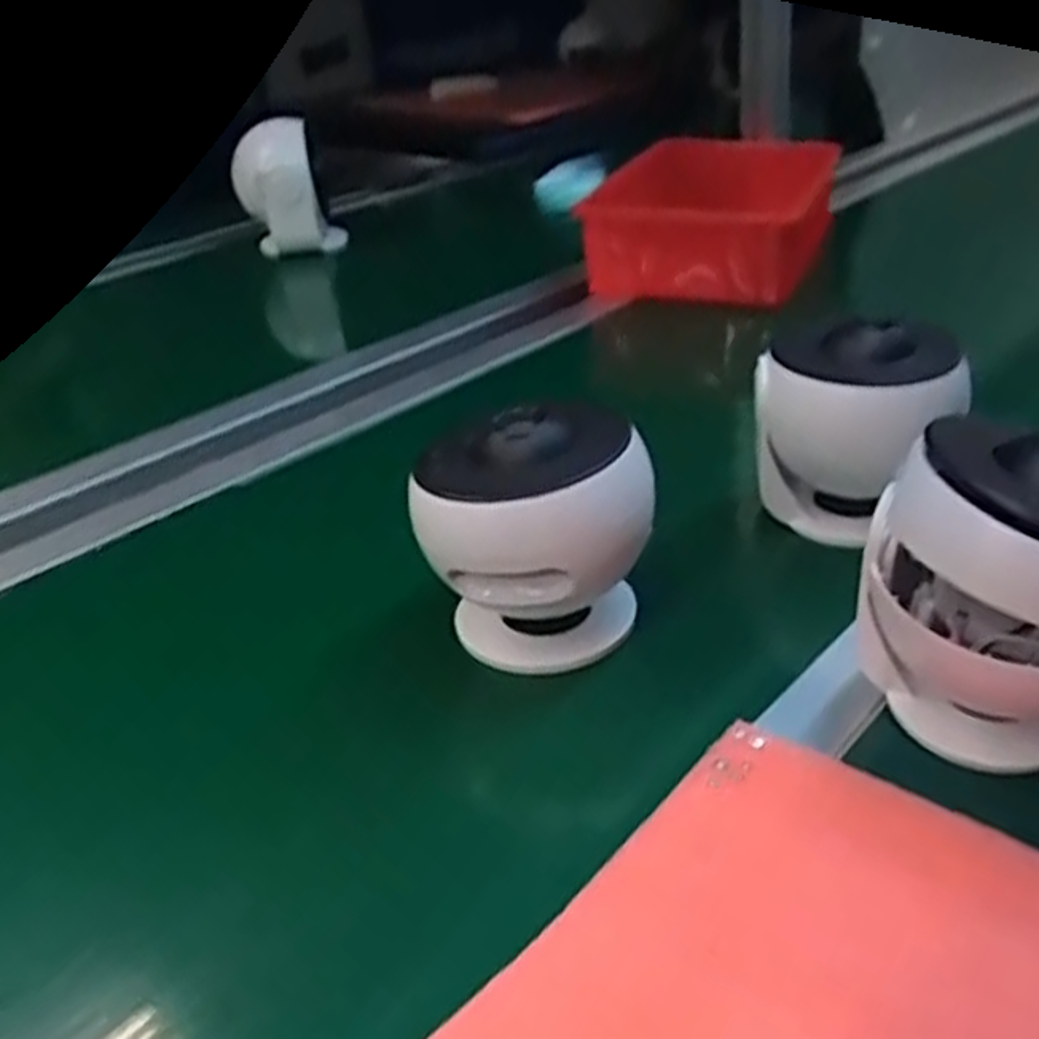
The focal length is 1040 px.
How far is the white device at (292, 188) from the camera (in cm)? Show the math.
Edge pixels: (270, 117), (324, 254)
Actual size ≈ 16.7 cm
Size in pixels = √((324 − 270)² + (254 − 117)²) = 147 px
Distance = focal length × actual size / size in pixels = 1040 × 16.7 / 147 = 118.1 cm
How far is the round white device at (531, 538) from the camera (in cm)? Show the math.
Edge pixels: (530, 403), (530, 676)
Actual size ≈ 13.4 cm
Size in pixels = 676 − 403 = 273 px
Distance = focal length × actual size / size in pixels = 1040 × 13.4 / 273 = 51.0 cm
